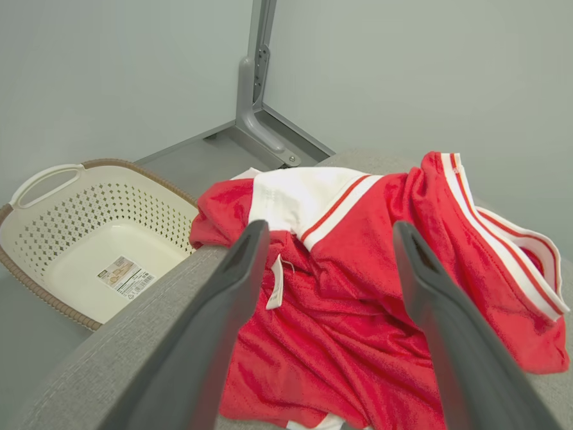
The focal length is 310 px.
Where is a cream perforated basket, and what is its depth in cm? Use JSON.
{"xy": [90, 229], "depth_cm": 59.3}
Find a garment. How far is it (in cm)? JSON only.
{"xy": [353, 300], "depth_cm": 21.0}
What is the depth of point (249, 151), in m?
0.88
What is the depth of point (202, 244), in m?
0.29
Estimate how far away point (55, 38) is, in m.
0.41
